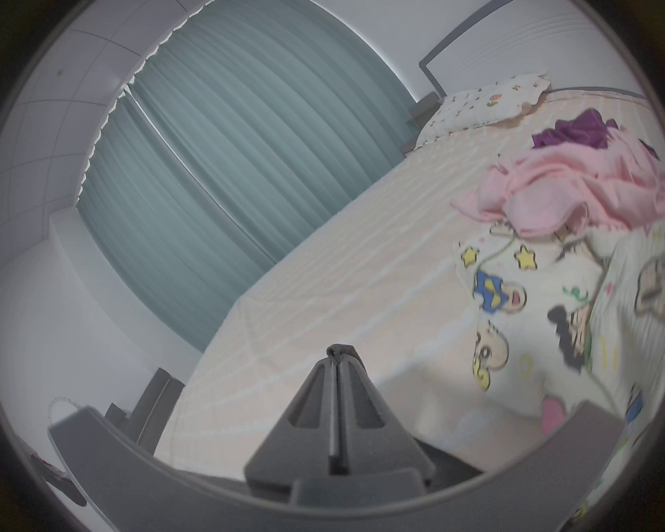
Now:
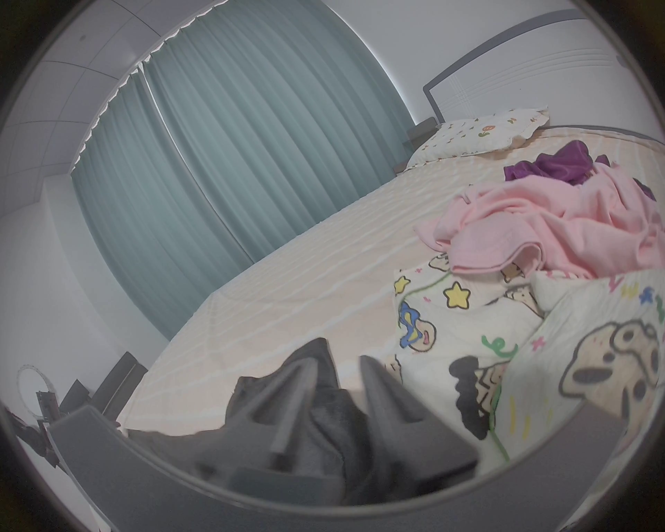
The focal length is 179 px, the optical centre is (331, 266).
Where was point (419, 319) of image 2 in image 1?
[503, 283]
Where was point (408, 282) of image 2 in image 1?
[477, 251]
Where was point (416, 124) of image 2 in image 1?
[416, 101]
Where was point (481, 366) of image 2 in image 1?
[568, 312]
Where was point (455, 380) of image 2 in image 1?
[554, 326]
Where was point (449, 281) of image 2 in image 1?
[516, 245]
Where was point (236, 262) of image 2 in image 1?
[257, 264]
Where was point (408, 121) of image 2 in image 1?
[408, 99]
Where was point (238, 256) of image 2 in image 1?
[259, 258]
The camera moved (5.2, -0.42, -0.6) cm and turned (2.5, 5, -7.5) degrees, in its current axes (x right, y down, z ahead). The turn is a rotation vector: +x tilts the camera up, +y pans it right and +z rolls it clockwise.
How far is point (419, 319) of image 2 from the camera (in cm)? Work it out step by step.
Match in image 1: (503, 283)
Lens distortion: too large to triangulate
Depth by eye ≈ 11.6 cm
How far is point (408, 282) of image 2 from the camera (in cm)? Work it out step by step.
Match in image 1: (477, 251)
Lens distortion: too large to triangulate
Depth by eye ≈ 15.3 cm
